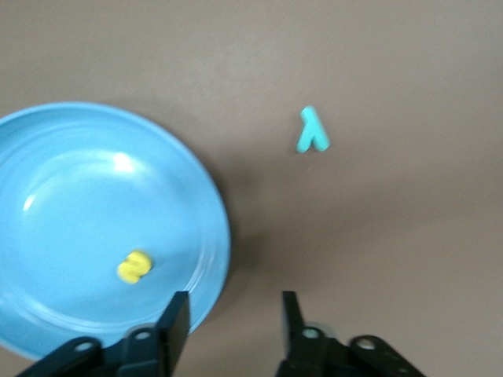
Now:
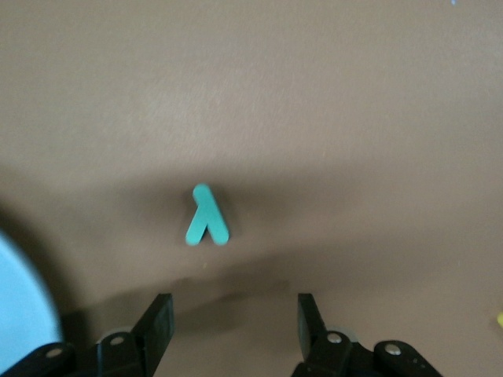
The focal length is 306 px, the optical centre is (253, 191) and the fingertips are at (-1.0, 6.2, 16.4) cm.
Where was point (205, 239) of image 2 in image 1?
[310, 148]
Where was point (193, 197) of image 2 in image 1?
[301, 116]
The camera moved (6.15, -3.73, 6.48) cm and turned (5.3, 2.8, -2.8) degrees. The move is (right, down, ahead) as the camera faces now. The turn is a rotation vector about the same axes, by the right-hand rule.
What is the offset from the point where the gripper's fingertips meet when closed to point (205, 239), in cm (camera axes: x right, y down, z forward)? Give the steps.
Match in image 1: (310, 148)
Lens distortion: small
Without the rotation = (310, 148) rotated by (-5.3, -2.8, 2.8) degrees = (296, 179)
Parallax in x = 296 - 205 = 91 px
Pixels from centre = 296 - 253 = 43 px
Depth = (focal length * move right - pixels from centre * move ahead) / parallax = (306 * 6.15 - 43 * 6.48) / 91 = (1881.9 - 278.64) / 91 = 1603.26 / 91 = 17.6 cm
Right of the camera = (x - centre x) * depth / focal length = (205 - 253) * 17.6 / 306 = -2.8 cm
Down from the camera = (y - centre y) * depth / focal length = (239 - 191) * 17.6 / 306 = 2.8 cm
From the fingertips = (right, down, depth) - fingertips = (-2.8, 2.8, 17.6) - (-1.0, 6.2, 16.4) = (-1.8, -3.4, 1.2) cm
Is that point where the fingertips would close? no
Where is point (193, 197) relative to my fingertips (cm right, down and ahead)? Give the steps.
Match in image 1: (301, 116)
Lens distortion: small
Without the rotation = (301, 116) rotated by (-5.3, -2.8, 2.8) degrees = (288, 148)
Parallax in x = 288 - 193 = 95 px
Pixels from centre = 288 - 253 = 35 px
Depth = (focal length * move right - pixels from centre * move ahead) / parallax = (306 * 6.15 - 35 * 6.48) / 95 = (1881.9 - 226.8) / 95 = 1655.1 / 95 = 17.4 cm
Right of the camera = (x - centre x) * depth / focal length = (193 - 253) * 17.4 / 306 = -3.4 cm
Down from the camera = (y - centre y) * depth / focal length = (197 - 191) * 17.4 / 306 = 0.3 cm
From the fingertips = (right, down, depth) - fingertips = (-3.4, 0.3, 17.4) - (-1.0, 6.2, 16.4) = (-2.4, -5.9, 1.0) cm
Is that point where the fingertips would close? no
